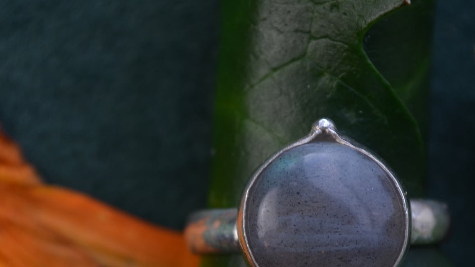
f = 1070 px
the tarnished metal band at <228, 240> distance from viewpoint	8.1 centimetres.
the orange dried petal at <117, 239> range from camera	10.0 centimetres.
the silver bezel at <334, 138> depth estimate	7.8 centimetres.
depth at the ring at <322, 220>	7.6 centimetres.
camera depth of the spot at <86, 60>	10.2 centimetres.
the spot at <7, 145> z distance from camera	10.0 centimetres.
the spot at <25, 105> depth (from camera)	10.1 centimetres.
